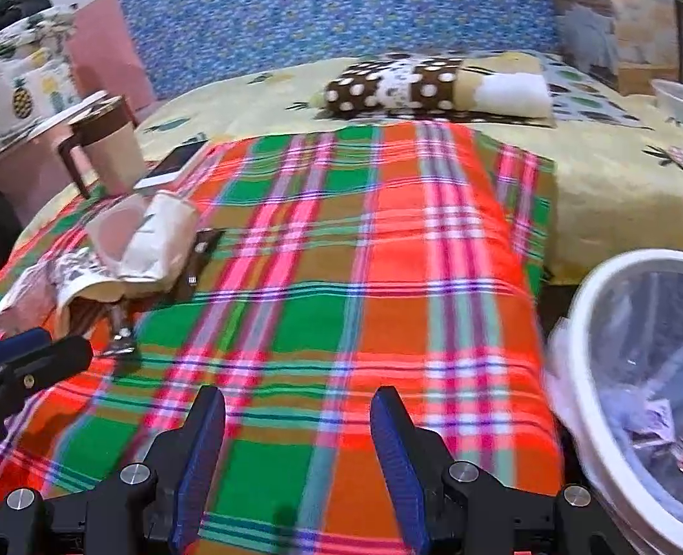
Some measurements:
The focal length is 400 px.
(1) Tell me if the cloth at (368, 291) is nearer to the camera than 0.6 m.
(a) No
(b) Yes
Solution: b
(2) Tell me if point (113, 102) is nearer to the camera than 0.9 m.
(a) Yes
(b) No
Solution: a
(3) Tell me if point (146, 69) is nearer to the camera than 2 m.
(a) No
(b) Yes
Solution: b
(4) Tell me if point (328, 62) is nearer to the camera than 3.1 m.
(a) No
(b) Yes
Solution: b
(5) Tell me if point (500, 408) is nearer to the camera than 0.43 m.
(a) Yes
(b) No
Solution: a
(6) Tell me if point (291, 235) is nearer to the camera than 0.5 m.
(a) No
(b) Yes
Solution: b
